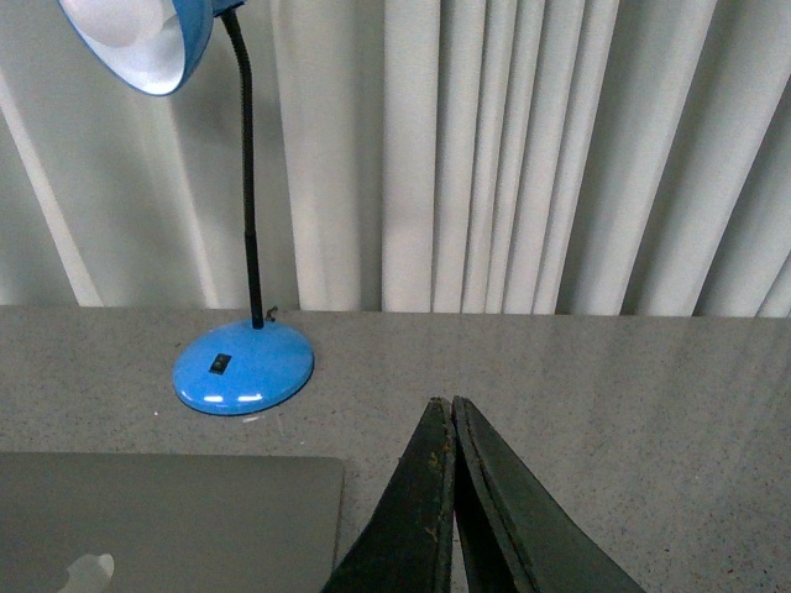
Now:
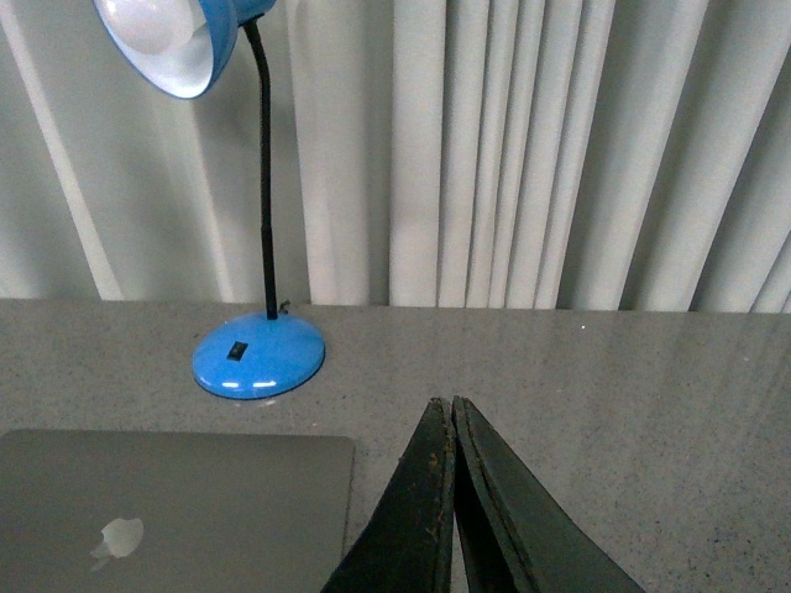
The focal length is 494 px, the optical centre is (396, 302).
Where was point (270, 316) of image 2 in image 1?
[255, 325]
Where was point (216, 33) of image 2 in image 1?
[188, 24]
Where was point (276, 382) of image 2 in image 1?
[262, 396]
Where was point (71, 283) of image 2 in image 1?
[47, 288]
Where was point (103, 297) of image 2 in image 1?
[80, 303]
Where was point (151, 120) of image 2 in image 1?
[128, 117]
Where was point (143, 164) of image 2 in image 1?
[121, 164]
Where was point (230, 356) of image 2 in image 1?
[213, 369]
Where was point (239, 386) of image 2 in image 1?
[222, 400]
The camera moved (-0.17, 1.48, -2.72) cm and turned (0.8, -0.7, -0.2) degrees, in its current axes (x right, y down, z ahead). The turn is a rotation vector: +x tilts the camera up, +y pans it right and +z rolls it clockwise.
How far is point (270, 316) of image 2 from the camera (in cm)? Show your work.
Same point in image 1: (255, 325)
Lens distortion: small
Without the rotation = (255, 325) rotated by (-0.8, 0.7, 0.2) degrees = (261, 331)
Parallax in y = 331 − 316 = 15 px
Pixels from centre = 331 − 302 = 29 px
Depth = (focal length × move down − pixels from centre × move ahead) ÷ parallax = (494 × 1.48 − 29 × (-2.72)) ÷ 15 = (731.12 − (-78.88)) ÷ 15 = 810 ÷ 15 = 54.0 cm
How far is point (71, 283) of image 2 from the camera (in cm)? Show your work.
Same point in image 1: (47, 288)
Lens distortion: small
Without the rotation = (47, 288) rotated by (-0.8, 0.7, 0.2) degrees = (56, 294)
Parallax in x = 56 − 71 = -15 px
Pixels from centre = 56 − 396 = -340 px
Depth = (focal length × move right − pixels from centre × move ahead) ÷ parallax = (494 × (-0.17) − (-340) × (-2.72)) ÷ (-15) = (-83.98 − 924.8) ÷ (-15) = -1008.78 ÷ (-15) = 67.3 cm
